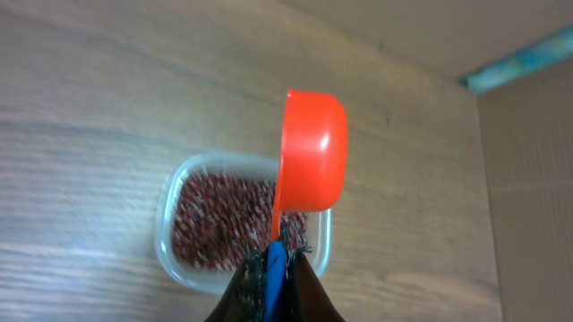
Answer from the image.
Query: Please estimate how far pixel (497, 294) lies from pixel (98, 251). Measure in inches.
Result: 22.9 in.
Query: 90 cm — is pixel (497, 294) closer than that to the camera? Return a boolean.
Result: True
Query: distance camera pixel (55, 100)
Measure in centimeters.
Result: 27.9 cm.
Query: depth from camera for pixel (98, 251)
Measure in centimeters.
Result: 26.5 cm.
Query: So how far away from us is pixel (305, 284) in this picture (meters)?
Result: 0.069 m.
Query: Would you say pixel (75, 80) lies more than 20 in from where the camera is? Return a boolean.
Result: False
